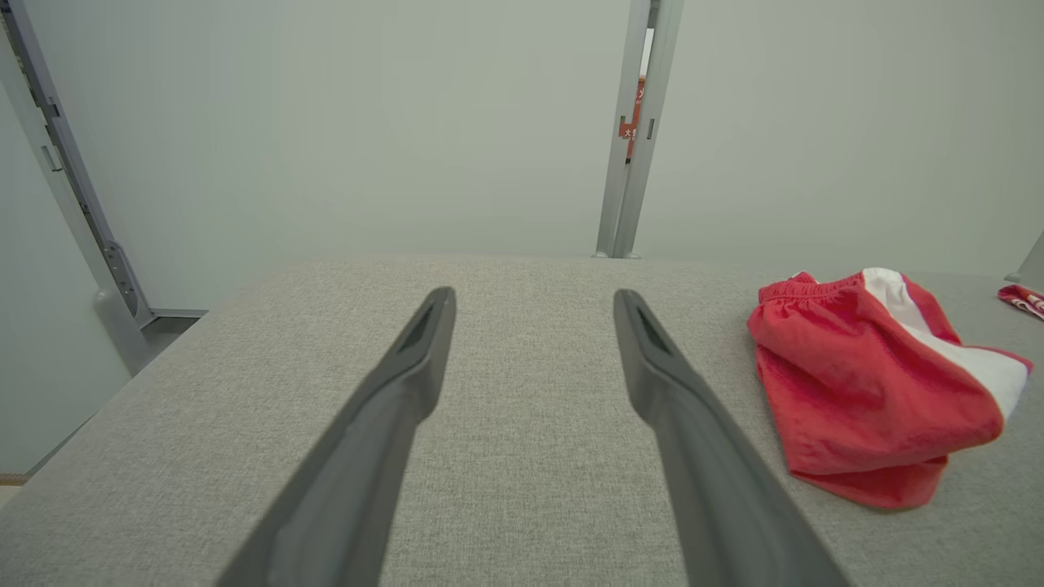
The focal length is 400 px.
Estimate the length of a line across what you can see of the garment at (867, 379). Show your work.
Physical size ~ 13.7 cm
Endpoints: (800, 477), (927, 293)
Size in the image = sqrt((927 - 800)**2 + (477 - 293)**2) = 224 px
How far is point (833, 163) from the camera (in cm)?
73.9
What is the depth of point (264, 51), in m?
0.630
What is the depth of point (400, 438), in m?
0.072
